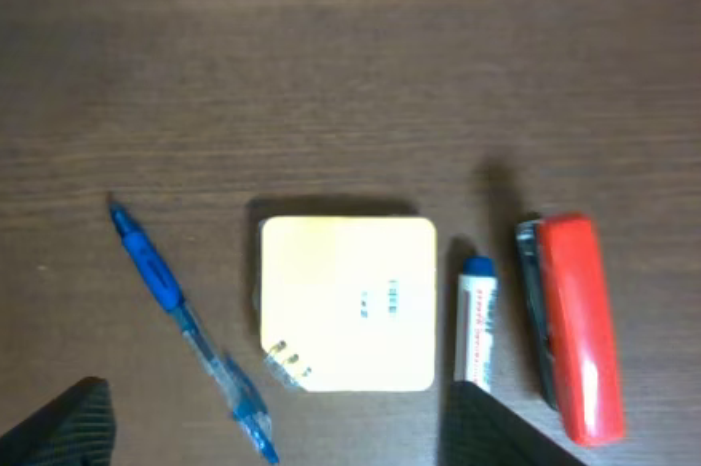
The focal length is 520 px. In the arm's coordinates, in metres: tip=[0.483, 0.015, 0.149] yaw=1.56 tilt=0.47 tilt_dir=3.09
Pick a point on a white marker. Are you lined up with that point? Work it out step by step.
White marker: at (475, 319)
Spot straight below the gripper: (274, 300)
Gap right in the image ~ 0.092 m
Gap up in the image ~ -0.009 m
Image right, in the arm's axes = (cos(yaw), sin(yaw)) = (cos(1.56), sin(1.56)) = (0.011, 1.000)
Image up, in the arm's axes = (-sin(yaw), cos(yaw)) = (-1.000, 0.011)
Move = gap right * image right + gap up * image up = 0.092 * (0.011, 1.000) + (-0.009) * (-1.000, 0.011) = (0.010, 0.092) m
Goal = tip + move = (0.483, 0.015) + (0.010, 0.092) = (0.493, 0.107) m
Length of the move = sqrt(0.010**2 + 0.092**2) = 0.093 m
Lined up (within 0.02 m)? 0.093 >= 0.02, so no
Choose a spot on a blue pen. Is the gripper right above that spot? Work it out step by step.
Blue pen: at (192, 327)
Spot straight below the gripper: (274, 300)
Gap right in the image ~ -0.040 m
Gap up in the image ~ -0.015 m
Image right, in the arm's axes = (cos(yaw), sin(yaw)) = (cos(1.56), sin(1.56)) = (0.011, 1.000)
Image up, in the arm's axes = (-sin(yaw), cos(yaw)) = (-1.000, 0.011)
Move = gap right * image right + gap up * image up = -0.040 * (0.011, 1.000) + (-0.015) * (-1.000, 0.011) = (0.015, -0.040) m
Goal = tip + move = (0.483, 0.015) + (0.015, -0.040) = (0.498, -0.025) m
Length of the move = sqrt(0.015**2 + (-0.040)**2) = 0.043 m
Lined up (within 0.02 m)? 0.043 >= 0.02, so no
